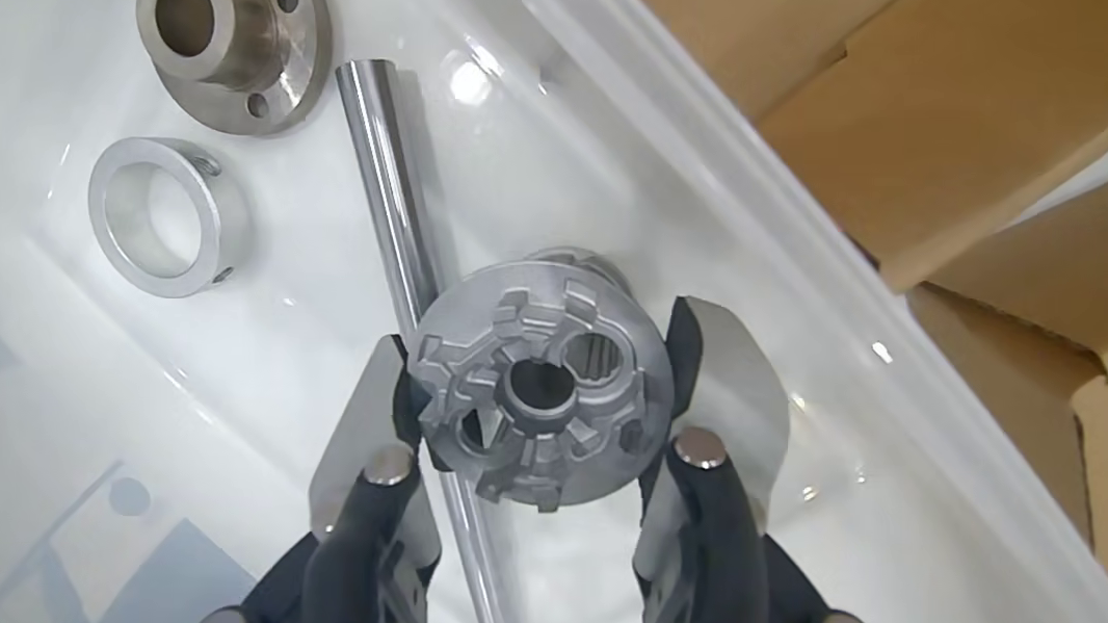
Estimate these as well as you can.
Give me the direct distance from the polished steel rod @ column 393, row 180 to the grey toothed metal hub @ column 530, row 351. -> roughly 7.2 centimeters
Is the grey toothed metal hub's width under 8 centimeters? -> yes
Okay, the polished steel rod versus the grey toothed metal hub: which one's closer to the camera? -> the grey toothed metal hub
